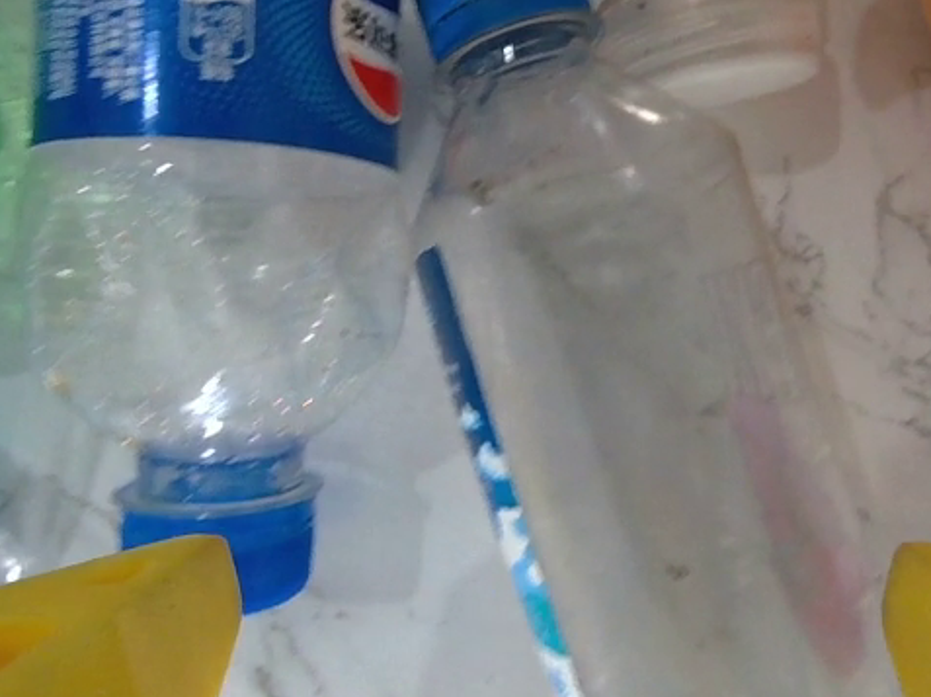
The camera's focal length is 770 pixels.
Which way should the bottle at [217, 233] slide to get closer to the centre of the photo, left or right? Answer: Right.
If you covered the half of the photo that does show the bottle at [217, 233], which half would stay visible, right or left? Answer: Right.
